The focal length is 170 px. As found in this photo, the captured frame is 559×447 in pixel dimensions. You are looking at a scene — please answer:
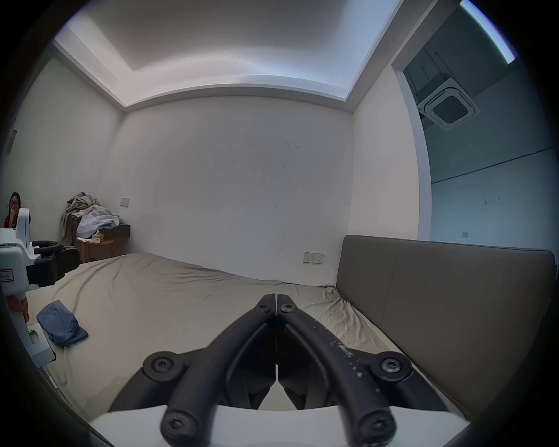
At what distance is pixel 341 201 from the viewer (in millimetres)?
1433

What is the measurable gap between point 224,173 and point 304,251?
39.65 inches

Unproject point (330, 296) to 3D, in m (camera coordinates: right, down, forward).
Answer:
(0.390, 0.563, 1.162)

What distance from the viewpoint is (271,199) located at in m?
1.418

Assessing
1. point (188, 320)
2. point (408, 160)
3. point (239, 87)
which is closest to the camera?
point (188, 320)

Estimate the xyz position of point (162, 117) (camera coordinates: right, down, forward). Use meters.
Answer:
(-1.437, -1.302, 1.400)

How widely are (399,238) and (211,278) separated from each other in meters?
1.292

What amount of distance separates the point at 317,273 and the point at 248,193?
928 mm

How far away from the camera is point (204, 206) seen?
139.7cm

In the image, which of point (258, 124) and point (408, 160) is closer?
point (408, 160)

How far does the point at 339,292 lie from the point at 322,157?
1.222 metres

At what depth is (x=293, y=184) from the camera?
56.18 inches

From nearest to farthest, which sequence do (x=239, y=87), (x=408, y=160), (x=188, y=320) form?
(x=188, y=320) → (x=408, y=160) → (x=239, y=87)

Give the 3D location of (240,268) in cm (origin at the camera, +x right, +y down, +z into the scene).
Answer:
(-34.1, 38.8, 139.0)

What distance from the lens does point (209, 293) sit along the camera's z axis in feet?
3.023

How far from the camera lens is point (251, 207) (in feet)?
4.630

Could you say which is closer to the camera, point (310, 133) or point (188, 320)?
point (188, 320)

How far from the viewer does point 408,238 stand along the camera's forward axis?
0.665m

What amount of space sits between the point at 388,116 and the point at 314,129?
769 millimetres

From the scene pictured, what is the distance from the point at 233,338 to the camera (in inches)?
2.35

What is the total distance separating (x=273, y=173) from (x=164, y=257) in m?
1.344

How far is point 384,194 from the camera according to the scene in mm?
929

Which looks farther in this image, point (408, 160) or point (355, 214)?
point (355, 214)
